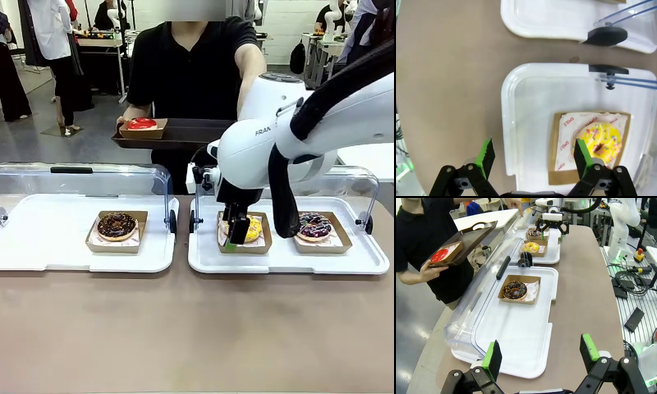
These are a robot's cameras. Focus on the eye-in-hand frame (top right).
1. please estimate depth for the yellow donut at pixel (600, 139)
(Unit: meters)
About 0.210 m.
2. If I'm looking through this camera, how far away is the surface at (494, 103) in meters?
About 0.233 m.
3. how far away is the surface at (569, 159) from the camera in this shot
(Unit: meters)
About 0.248 m.
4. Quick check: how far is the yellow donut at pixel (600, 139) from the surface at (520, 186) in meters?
About 0.171 m.
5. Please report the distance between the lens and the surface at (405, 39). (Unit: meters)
About 0.202 m.
